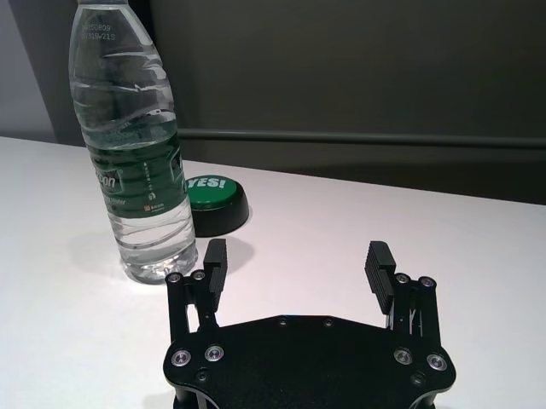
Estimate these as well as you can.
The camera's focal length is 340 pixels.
Query: I want to know how far the point at 505,273 is from the camera. Report lengths in centimeters.
Result: 28.8 cm
Query: I need to know if the point at 364,113 is closer than 40 cm to the camera.
Result: no
Query: What's the range from the camera to the point at 220,310 (centimeters)?
Result: 25.5 cm
Query: What's the camera depth reading for the point at 153,127 (centimeters)?
Result: 21.7 cm
Query: Which of these two is further from the camera: the point at 61,177, the point at 414,390?
Result: the point at 61,177
Query: Estimate the camera's range to the point at 17,92. Report lengths in centimeters.
Result: 55.7 cm
